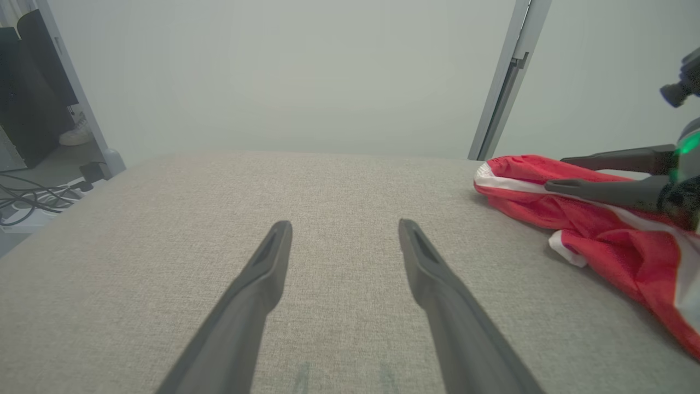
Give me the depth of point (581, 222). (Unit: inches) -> approximately 8.8 inches
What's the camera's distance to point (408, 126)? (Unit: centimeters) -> approximately 66.0 centimeters
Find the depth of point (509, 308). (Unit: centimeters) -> approximately 19.2 centimeters
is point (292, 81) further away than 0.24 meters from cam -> yes
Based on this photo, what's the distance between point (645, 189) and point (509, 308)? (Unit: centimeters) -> approximately 12.8 centimeters
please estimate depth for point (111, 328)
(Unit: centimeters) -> approximately 17.4 centimeters
